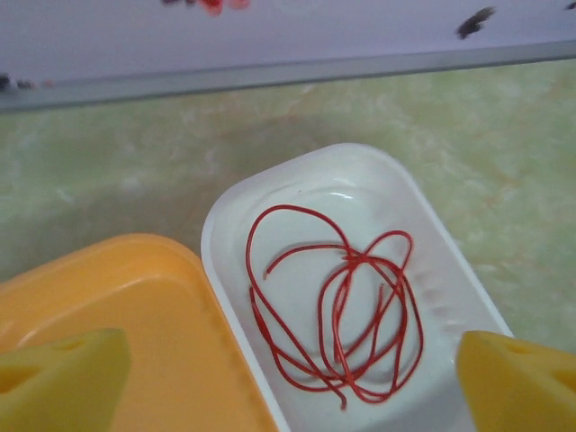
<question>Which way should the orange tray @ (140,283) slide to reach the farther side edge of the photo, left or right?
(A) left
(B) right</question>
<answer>B</answer>
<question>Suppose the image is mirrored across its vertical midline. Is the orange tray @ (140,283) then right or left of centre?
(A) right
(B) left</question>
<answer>A</answer>
